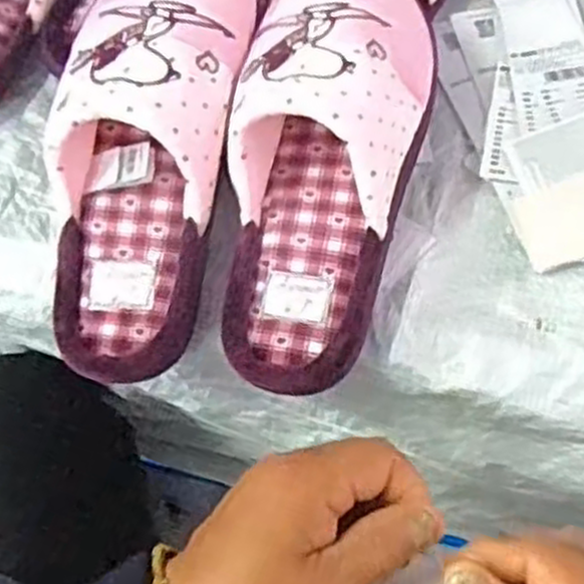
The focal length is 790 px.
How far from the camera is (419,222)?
437mm

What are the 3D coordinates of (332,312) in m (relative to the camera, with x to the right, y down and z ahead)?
(0.021, 0.010, 0.399)

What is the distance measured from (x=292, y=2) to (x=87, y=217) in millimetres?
162

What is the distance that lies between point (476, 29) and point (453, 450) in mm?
261

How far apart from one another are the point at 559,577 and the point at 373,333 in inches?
5.84

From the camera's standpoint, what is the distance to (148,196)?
42.9 cm

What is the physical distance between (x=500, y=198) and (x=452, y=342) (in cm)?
9.0

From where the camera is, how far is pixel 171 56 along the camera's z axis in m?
0.40

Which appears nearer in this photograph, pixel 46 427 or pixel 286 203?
pixel 286 203

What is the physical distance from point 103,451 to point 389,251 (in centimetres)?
31.3

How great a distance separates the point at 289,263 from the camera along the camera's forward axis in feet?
1.35

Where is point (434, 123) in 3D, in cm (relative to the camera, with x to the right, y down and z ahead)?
(8.5, -10.0, 46.6)

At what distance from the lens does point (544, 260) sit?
41.9cm

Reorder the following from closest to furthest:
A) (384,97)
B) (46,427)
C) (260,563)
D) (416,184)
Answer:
(260,563)
(384,97)
(416,184)
(46,427)

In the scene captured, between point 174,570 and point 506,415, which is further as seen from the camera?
point 506,415

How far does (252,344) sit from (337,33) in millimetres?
165

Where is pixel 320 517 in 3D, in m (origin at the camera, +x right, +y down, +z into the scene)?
(0.012, 0.091, 0.328)

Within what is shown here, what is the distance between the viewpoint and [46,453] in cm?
60.4

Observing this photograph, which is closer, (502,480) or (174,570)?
(174,570)

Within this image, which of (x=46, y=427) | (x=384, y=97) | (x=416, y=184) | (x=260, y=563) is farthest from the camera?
(x=46, y=427)

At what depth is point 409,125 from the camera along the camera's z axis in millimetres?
411

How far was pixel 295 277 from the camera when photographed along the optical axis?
1.339 ft

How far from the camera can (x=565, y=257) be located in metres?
0.42
